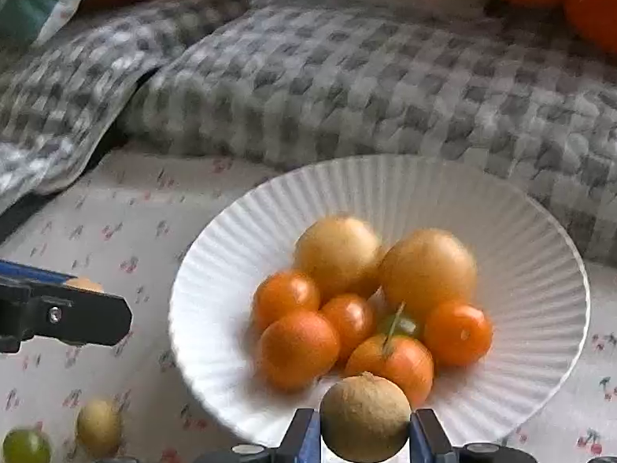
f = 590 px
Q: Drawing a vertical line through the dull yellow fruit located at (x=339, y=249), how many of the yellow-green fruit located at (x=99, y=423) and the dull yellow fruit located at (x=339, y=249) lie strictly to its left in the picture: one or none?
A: One
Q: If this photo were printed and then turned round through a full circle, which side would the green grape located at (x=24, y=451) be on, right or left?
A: Left
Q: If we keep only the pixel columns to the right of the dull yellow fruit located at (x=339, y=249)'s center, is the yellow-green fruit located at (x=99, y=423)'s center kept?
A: No
